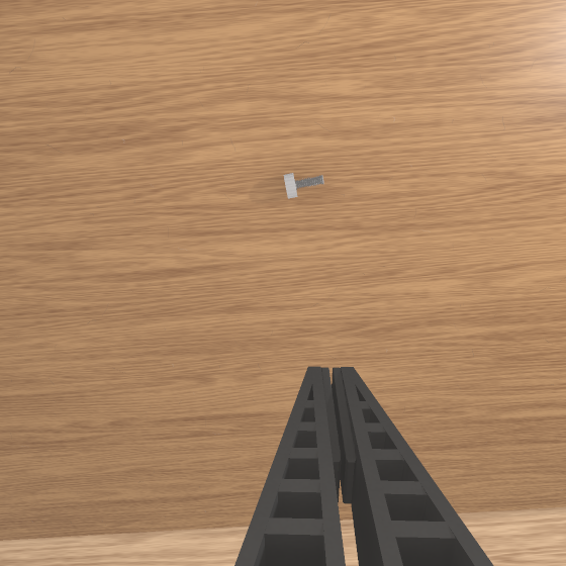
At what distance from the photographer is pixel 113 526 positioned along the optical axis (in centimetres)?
50.1

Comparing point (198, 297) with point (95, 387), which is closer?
point (198, 297)

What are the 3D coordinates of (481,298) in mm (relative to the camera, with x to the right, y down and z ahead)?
(186, 15, 380)

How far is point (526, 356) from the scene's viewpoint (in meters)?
0.41

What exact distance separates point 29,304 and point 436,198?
1.243 ft

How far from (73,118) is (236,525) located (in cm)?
47.9

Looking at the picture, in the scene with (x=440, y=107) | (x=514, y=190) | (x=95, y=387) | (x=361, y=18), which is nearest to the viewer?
(x=361, y=18)

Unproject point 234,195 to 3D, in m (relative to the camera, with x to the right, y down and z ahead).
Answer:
(-0.040, -0.073, 0.339)

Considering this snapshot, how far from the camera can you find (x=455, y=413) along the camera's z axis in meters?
0.43

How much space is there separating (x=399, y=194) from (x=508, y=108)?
0.10 metres

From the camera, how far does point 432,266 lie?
1.202 feet

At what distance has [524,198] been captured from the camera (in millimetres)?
342

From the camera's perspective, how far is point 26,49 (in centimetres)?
29.5

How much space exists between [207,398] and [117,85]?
299mm

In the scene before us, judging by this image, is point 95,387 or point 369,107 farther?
point 95,387

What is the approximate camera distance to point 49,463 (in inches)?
18.05

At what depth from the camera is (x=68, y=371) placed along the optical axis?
409 mm
